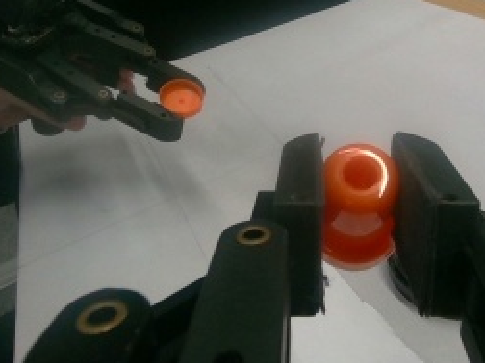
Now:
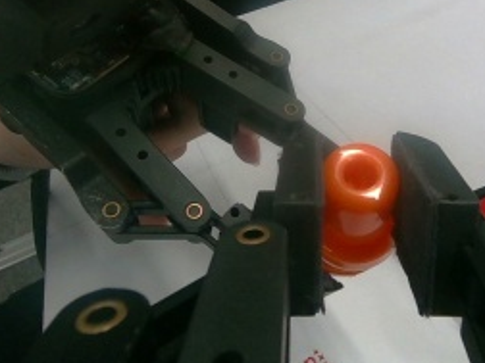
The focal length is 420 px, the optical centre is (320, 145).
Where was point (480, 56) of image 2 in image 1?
[424, 88]
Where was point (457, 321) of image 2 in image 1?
[392, 328]
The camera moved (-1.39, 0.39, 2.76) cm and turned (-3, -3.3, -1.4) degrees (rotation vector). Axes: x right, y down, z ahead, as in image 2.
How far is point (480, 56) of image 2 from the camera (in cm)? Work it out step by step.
Same point in image 1: (424, 88)
Lens distortion: small
Corrected for the turn = (424, 88) rotated by (3, 3.3, 1.4) degrees = (453, 67)
Parallax in x = 453 - 480 = -27 px
Pixels from centre = 453 - 320 = 133 px
Depth = (focal length * move right - pixels from centre * move ahead) / parallax = (420 * (-1.39) - 133 * 2.76) / (-27) = (-583.8 - 367.08) / (-27) = -950.88 / (-27) = 35.2 cm
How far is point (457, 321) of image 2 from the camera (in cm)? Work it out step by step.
Same point in image 1: (392, 328)
Lens distortion: small
Corrected for the turn = (392, 328) rotated by (3, 3.3, 1.4) degrees = (411, 306)
Parallax in x = 411 - 457 = -46 px
Pixels from centre = 411 - 320 = 91 px
Depth = (focal length * move right - pixels from centre * move ahead) / parallax = (420 * (-1.39) - 91 * 2.76) / (-46) = (-583.8 - 251.16) / (-46) = -834.96 / (-46) = 18.2 cm
